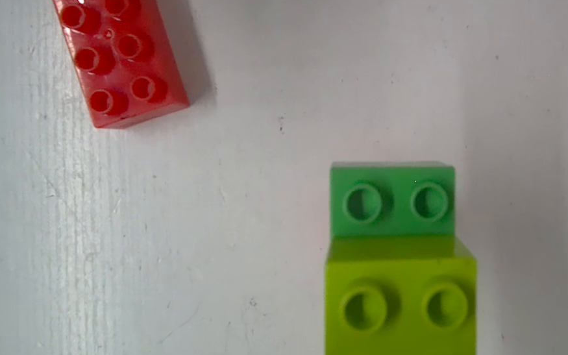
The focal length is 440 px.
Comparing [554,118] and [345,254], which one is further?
[554,118]

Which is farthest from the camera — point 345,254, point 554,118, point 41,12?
point 41,12

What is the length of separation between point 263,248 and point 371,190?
120mm

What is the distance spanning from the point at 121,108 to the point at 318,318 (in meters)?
0.12

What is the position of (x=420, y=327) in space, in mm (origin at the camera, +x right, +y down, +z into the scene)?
(28, 28, 87)

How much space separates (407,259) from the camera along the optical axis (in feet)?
0.28

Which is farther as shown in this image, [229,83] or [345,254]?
[229,83]

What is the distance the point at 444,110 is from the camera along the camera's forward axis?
19.6cm

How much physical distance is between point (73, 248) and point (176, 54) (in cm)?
9.2

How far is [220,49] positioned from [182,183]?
0.195 feet

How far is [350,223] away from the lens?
103mm

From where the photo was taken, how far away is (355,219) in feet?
0.33

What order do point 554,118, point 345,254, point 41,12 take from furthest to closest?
1. point 41,12
2. point 554,118
3. point 345,254

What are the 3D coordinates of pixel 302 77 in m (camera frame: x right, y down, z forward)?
(0.010, -0.044, 0.205)

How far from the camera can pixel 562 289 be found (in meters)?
0.20

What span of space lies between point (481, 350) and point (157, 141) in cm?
17.8

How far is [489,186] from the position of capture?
0.644 feet

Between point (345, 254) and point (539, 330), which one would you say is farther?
point (539, 330)

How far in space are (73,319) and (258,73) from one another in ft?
0.43

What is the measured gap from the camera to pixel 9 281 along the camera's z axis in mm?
229

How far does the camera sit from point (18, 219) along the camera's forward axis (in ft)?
0.74

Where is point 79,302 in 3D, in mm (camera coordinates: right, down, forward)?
(-85, 50, 226)

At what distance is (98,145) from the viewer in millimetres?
220
